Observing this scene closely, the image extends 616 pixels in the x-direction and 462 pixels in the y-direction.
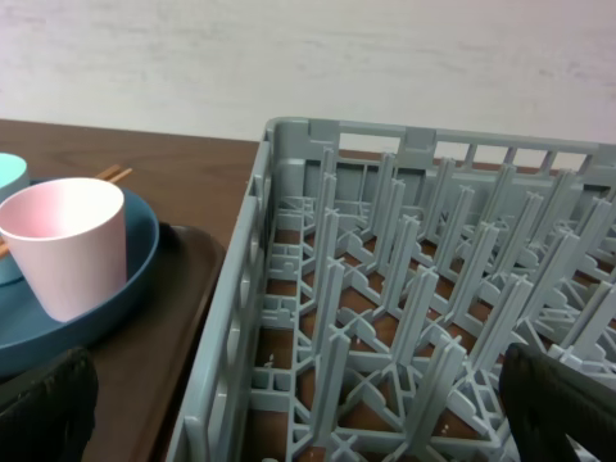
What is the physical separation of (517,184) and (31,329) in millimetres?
413

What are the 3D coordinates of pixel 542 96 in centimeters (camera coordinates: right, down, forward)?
(30.6, -17.6, 55.6)

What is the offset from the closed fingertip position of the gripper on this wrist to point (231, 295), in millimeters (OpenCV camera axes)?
(-31, -5, 96)

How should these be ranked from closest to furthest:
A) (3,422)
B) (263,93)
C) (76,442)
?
(3,422)
(76,442)
(263,93)

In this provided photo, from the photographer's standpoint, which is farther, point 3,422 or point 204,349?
point 204,349

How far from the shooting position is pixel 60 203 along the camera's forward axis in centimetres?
28.8

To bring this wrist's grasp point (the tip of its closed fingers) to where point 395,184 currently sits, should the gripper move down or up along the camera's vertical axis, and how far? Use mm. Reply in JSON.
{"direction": "up", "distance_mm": 73}

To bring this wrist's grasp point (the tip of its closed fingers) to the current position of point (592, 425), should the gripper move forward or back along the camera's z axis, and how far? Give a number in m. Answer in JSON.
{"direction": "back", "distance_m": 0.024}

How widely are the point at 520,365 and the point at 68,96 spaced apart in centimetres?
66.0

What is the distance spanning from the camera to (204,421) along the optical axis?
5.63 inches

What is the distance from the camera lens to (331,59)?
53.9 cm

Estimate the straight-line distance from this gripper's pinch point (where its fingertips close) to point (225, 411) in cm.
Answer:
9.8

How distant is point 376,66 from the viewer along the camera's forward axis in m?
0.542

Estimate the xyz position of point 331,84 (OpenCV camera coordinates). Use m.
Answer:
(0.031, -0.196, 0.556)

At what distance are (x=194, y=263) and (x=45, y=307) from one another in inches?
4.61

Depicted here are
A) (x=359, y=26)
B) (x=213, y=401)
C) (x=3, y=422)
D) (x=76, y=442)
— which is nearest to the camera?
(x=3, y=422)

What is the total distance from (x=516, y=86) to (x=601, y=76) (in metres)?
0.101

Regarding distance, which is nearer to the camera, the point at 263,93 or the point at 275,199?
the point at 275,199

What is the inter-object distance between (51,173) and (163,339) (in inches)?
12.17

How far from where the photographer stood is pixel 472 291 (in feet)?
1.000

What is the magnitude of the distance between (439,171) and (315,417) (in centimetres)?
25.5

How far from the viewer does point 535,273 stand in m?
0.307

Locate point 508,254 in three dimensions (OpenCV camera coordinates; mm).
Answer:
(165, 20, 349)

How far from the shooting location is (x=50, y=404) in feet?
0.249

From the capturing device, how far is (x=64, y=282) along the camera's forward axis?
0.835ft

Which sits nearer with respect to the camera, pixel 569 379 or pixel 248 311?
pixel 569 379

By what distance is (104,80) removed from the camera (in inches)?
22.13
